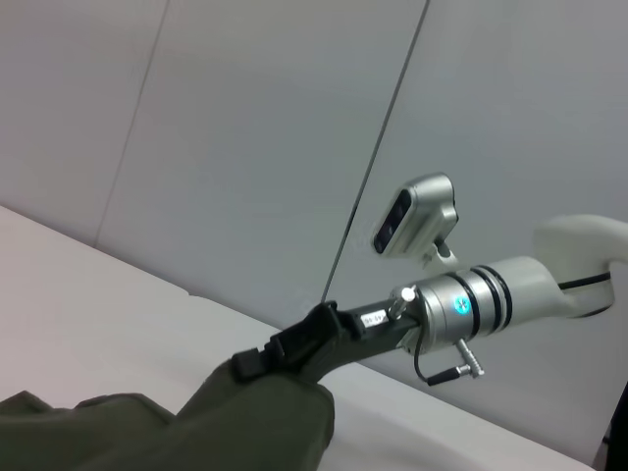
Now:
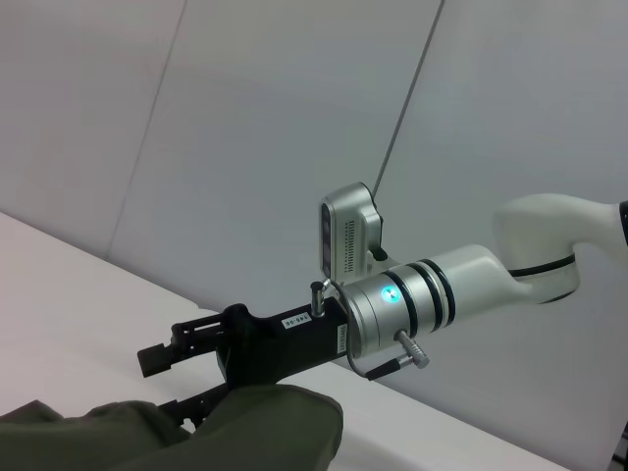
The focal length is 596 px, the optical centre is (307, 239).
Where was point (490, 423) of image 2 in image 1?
[480, 408]
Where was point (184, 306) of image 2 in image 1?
[175, 294]
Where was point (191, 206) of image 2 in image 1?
[181, 193]
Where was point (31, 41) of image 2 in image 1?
[16, 25]
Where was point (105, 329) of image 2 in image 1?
[95, 317]
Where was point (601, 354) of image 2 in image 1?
[592, 339]
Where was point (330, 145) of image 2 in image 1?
[321, 131]
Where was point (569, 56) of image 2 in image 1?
[562, 40]
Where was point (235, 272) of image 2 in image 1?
[226, 259]
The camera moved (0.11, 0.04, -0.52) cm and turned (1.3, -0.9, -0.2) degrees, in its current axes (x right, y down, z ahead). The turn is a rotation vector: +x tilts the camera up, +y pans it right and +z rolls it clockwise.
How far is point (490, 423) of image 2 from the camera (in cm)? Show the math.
Match in image 1: (480, 408)
Lens distortion: small
Without the rotation = (480, 408) rotated by (-1.3, 0.9, 0.2) degrees = (491, 424)
Shift in x = 491 - 490 = 1 px, too small to triangulate
Depth by eye ≈ 78.9 cm
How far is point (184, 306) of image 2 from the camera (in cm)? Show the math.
Match in image 1: (175, 294)
Lens distortion: small
Without the rotation = (175, 294) rotated by (-1.3, 0.9, 0.2) degrees = (184, 307)
Shift in y = 307 - 306 = 1 px, too small to triangulate
Depth by eye ≈ 87.2 cm
